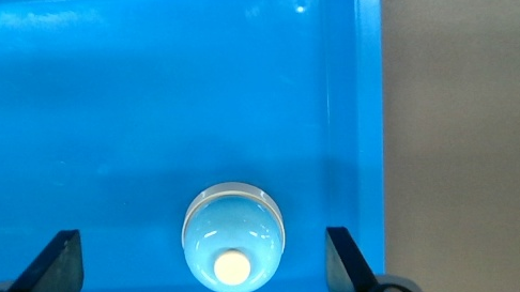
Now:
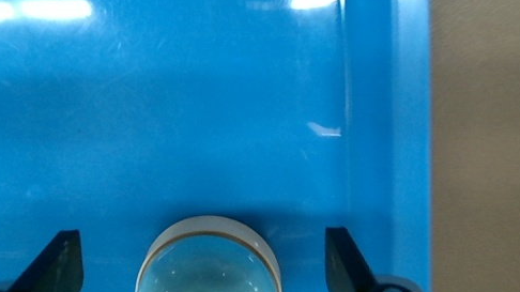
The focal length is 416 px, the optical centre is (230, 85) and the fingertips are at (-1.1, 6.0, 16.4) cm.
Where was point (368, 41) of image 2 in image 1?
[341, 48]
